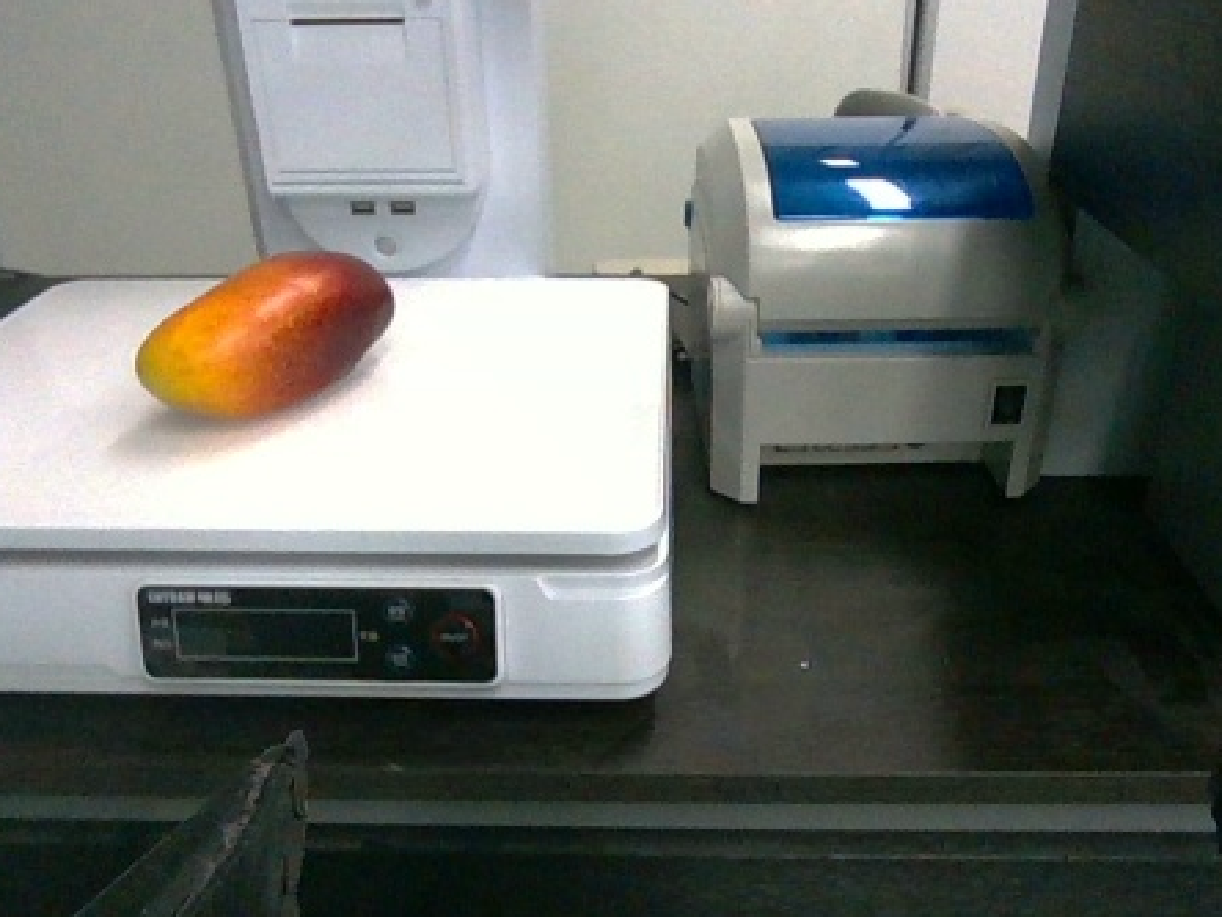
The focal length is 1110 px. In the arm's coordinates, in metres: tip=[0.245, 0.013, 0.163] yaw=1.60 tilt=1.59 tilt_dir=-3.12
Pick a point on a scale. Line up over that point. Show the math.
Scale: at (295, 461)
Where the gripper would land: below the picture
Offset right in the picture ≈ -0.149 m
Offset up in the picture ≈ 0.314 m
Picture right, in the arm's axes = (cos(yaw), sin(yaw)) = (cos(1.60), sin(1.60)) = (-0.029, 1.000)
Picture up, in the arm's axes = (-sin(yaw), cos(yaw)) = (-1.000, -0.029)
Move = offset right * picture right + offset up * picture up = -0.149 * (-0.029, 1.000) + 0.314 * (-1.000, -0.029) = (-0.310, -0.158) m
Goal = tip + move = (0.245, 0.013) + (-0.310, -0.158) = (-0.065, -0.145) m
Distance to move = sqrt((-0.310)^2 + (-0.158)^2) = 0.348 m
Lined up before the move (within 0.02 m)? 0.348 >= 0.02, so no
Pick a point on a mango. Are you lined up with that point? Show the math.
Mango: at (265, 337)
Where the gripper would land: below the picture
Offset right in the picture ≈ -0.165 m
Offset up in the picture ≈ 0.348 m
Picture right, in the arm's axes = (cos(yaw), sin(yaw)) = (cos(1.60), sin(1.60)) = (-0.029, 1.000)
Picture up, in the arm's axes = (-sin(yaw), cos(yaw)) = (-1.000, -0.029)
Move = offset right * picture right + offset up * picture up = -0.165 * (-0.029, 1.000) + 0.348 * (-1.000, -0.029) = (-0.343, -0.175) m
Goal = tip + move = (0.245, 0.013) + (-0.343, -0.175) = (-0.098, -0.162) m
Distance to move = sqrt((-0.343)^2 + (-0.175)^2) = 0.385 m
Lined up (within 0.02 m)? 0.385 >= 0.02, so no
